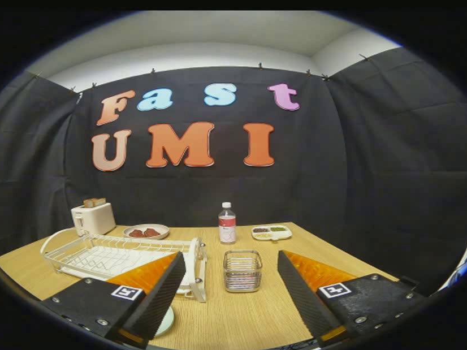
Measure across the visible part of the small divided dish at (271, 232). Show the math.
Actual size ≈ 16.8 cm
Edge pixels: (251, 233), (292, 233)
Size in pixels = 292 - 251 = 41 px
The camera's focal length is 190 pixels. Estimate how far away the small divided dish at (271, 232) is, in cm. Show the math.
Distance from the camera = focal length · actual size / size in pixels = 190 · 16.8 / 41 = 77.9 cm
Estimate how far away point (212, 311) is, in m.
0.286
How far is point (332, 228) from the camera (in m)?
0.901
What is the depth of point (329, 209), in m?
0.893
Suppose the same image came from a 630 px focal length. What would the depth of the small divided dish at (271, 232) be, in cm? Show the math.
Distance from the camera = focal length · actual size / size in pixels = 630 · 16.8 / 41 = 258.1 cm
